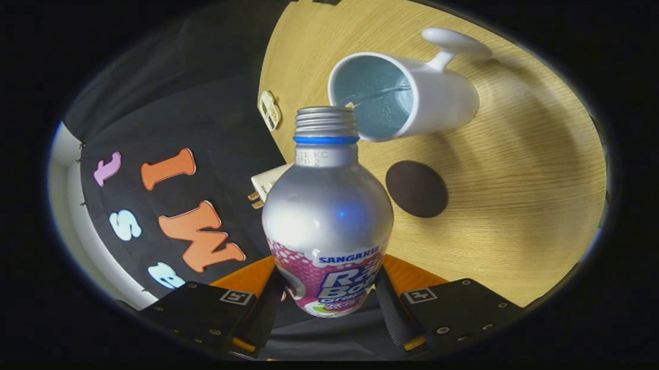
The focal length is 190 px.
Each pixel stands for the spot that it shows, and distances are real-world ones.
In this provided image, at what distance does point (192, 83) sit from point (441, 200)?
0.845 metres

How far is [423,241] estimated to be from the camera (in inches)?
8.71

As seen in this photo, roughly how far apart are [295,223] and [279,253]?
25mm

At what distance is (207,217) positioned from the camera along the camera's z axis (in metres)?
0.543

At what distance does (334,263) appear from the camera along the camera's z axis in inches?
3.07

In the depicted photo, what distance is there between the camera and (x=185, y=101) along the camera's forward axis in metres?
0.496

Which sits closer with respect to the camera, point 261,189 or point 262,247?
point 261,189

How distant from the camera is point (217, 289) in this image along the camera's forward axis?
0.069 m

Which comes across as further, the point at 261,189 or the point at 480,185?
the point at 261,189

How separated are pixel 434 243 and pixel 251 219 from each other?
1.861 ft

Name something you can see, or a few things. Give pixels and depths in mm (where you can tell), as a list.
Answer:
- cup (407, 94)
- bench (530, 162)
- round dark coaster (417, 190): 196 mm
- bottle (326, 215): 73 mm
- white power adapter (267, 184)
- small tag (269, 110)

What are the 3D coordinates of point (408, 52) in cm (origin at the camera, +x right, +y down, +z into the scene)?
(7.5, -14.1, 12.8)

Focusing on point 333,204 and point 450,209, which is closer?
point 333,204

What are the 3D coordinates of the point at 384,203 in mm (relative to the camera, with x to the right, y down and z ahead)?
(25, 10, 86)

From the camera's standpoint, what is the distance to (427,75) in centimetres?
7.6

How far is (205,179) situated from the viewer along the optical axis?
543mm

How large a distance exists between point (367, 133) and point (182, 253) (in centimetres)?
72.5

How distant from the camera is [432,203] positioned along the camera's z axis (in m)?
0.186
